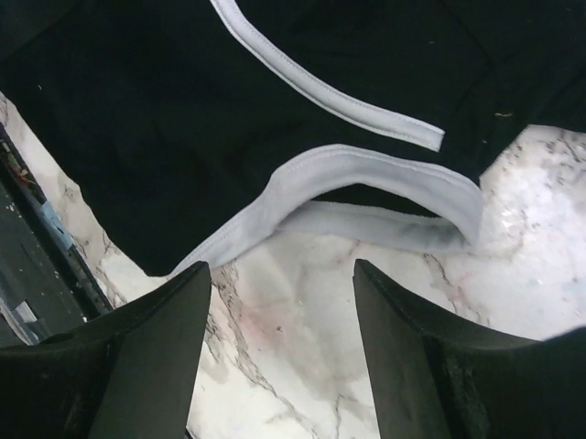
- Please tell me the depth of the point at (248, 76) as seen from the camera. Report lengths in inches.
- about 6.1 in
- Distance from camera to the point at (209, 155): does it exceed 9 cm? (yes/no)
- yes
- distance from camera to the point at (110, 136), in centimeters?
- about 17.2 cm
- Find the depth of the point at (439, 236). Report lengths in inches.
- about 6.3 in
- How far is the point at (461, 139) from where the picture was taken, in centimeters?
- about 13.4 cm
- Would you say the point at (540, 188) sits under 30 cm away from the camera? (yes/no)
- yes
